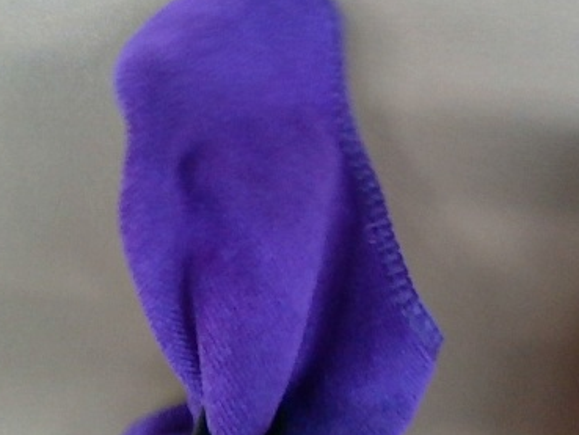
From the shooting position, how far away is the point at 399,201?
0.198 metres

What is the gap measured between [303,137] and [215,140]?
1.03 inches

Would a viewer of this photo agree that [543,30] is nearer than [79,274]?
Yes

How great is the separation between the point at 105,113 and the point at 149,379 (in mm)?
97

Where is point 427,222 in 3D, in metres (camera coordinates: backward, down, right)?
(-0.200, 0.002, 0.045)

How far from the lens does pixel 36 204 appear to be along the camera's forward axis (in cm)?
20.3

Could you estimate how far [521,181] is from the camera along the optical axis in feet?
0.640

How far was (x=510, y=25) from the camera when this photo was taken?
18.1 cm

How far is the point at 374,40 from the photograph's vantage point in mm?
183

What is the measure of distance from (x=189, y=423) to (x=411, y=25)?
0.503 feet

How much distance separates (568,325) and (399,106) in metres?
0.098

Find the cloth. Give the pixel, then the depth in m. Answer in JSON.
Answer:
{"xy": [267, 234], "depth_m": 0.167}

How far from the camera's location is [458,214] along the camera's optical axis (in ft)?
0.653

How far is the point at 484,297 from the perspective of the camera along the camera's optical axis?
208 mm

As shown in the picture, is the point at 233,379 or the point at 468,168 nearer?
the point at 233,379

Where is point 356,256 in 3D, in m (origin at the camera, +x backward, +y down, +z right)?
(-0.179, 0.012, 0.020)

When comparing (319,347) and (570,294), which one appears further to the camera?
(570,294)

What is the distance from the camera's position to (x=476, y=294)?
20.8cm
